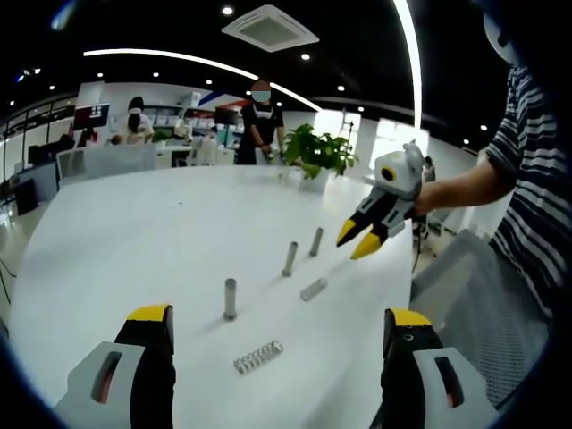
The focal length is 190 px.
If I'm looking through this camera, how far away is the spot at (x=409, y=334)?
about 6.5 centimeters
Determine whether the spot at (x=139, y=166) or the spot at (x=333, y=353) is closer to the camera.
the spot at (x=333, y=353)
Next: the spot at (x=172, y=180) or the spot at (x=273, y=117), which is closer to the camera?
the spot at (x=172, y=180)
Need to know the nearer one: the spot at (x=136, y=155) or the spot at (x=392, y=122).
the spot at (x=136, y=155)
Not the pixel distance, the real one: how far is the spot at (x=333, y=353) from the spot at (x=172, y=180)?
about 82.4 centimeters
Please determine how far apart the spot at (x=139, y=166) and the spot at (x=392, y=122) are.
about 538.9 centimeters
